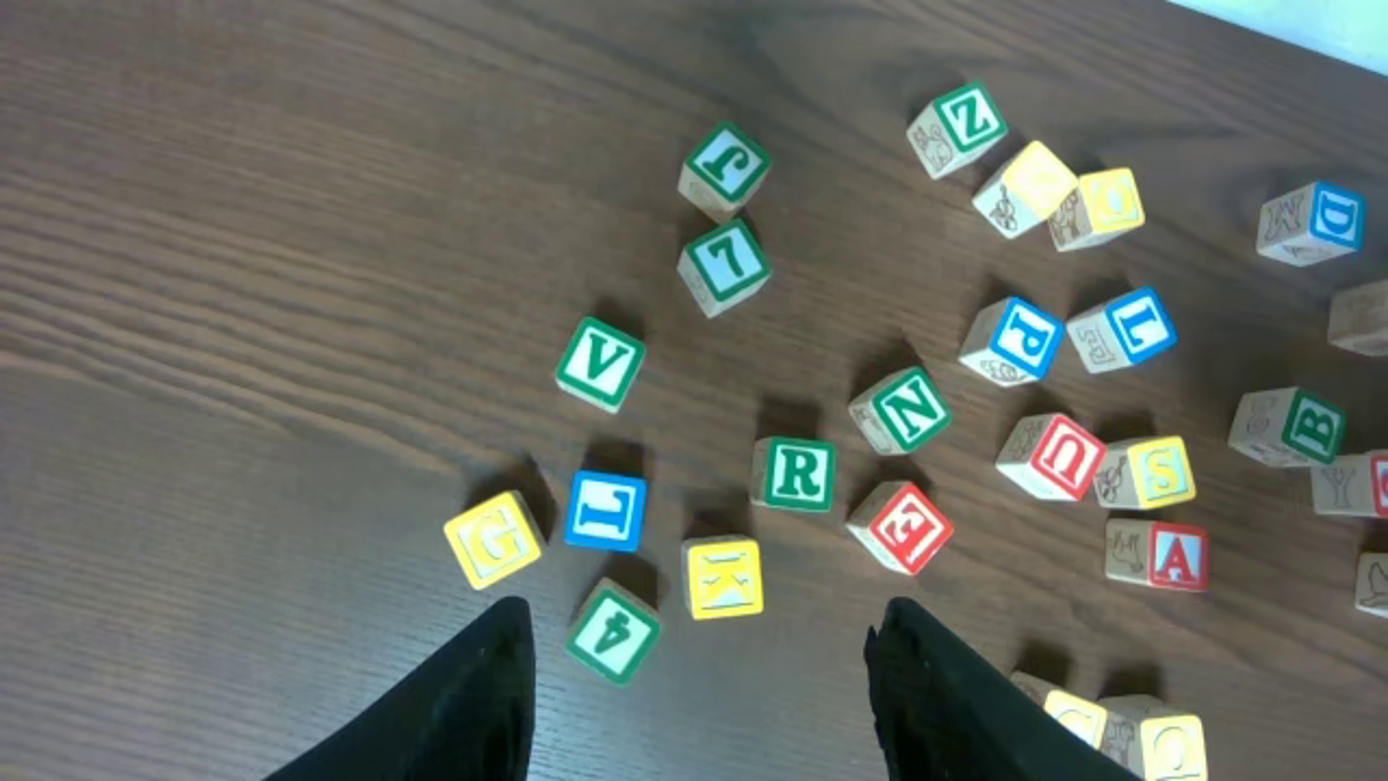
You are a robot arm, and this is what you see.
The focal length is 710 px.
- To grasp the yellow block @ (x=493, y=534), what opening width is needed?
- 3.3 centimetres.
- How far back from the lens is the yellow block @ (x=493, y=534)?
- 28.3 centimetres.
